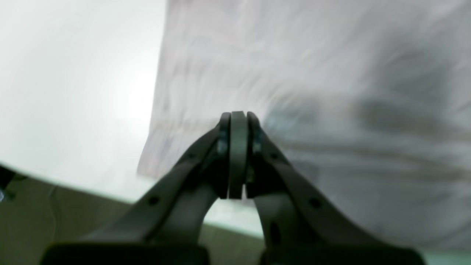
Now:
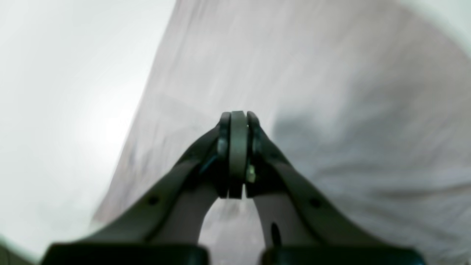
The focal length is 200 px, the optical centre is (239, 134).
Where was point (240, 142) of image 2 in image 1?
moved
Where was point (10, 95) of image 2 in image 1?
[60, 18]
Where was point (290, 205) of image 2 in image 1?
on the gripper
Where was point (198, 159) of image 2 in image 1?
on the gripper
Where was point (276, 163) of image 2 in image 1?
on the gripper
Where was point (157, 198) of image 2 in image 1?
on the gripper
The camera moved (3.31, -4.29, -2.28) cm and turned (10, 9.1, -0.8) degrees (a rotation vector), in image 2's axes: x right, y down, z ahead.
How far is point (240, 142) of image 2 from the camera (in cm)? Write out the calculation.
Match in image 1: it moved, so can't triangulate
Depth ≈ 9.4 cm
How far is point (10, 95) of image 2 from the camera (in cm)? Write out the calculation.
Match in image 1: (60, 18)
Lens distortion: too large to triangulate
Depth ≈ 20.2 cm
